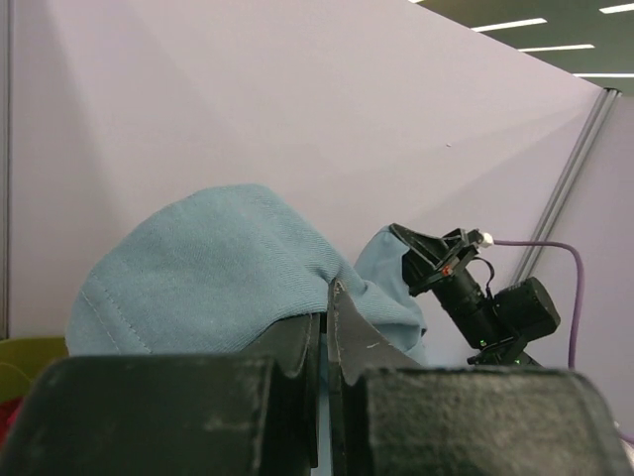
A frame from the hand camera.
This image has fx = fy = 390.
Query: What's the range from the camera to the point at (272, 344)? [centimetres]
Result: about 8 centimetres
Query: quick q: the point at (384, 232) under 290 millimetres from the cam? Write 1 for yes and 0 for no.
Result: 0
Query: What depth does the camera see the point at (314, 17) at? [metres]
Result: about 0.68 metres
